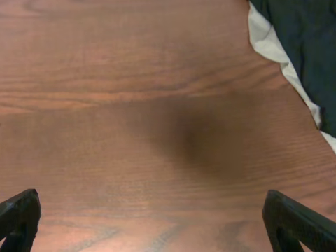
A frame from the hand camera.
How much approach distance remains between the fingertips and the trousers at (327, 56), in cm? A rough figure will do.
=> 26 cm more.
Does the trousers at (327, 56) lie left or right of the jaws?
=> My answer: right.
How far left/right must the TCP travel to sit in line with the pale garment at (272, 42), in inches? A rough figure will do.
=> Estimate: 7 in to the right.
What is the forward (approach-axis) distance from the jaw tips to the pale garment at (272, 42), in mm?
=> 307 mm ahead.
